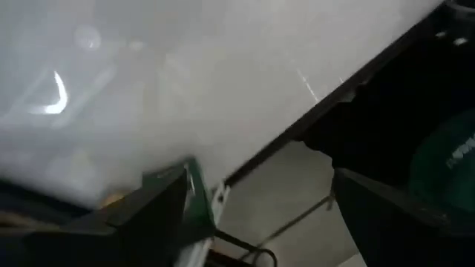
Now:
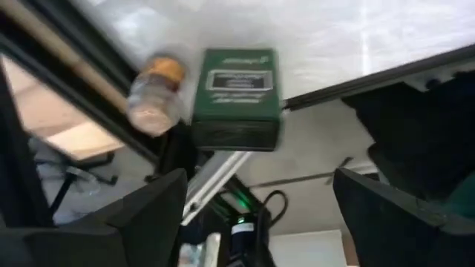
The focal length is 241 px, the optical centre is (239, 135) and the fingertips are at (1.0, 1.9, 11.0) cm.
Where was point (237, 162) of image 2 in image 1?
[203, 246]
